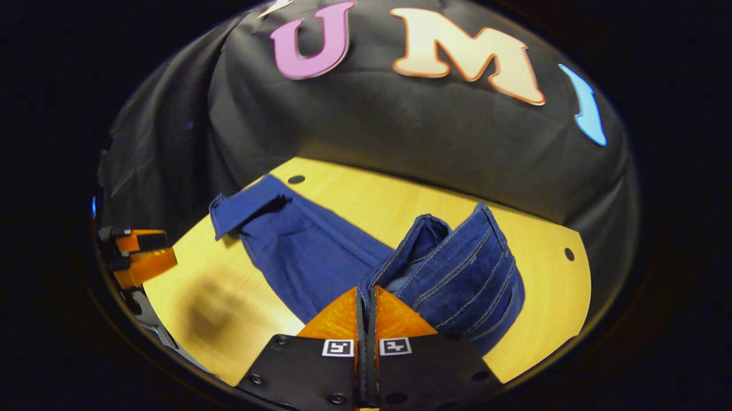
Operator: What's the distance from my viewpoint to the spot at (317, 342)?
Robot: ~5.9 centimetres
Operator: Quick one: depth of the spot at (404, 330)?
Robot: ~7.7 centimetres
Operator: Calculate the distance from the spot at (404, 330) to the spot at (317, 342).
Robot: ~4.6 centimetres
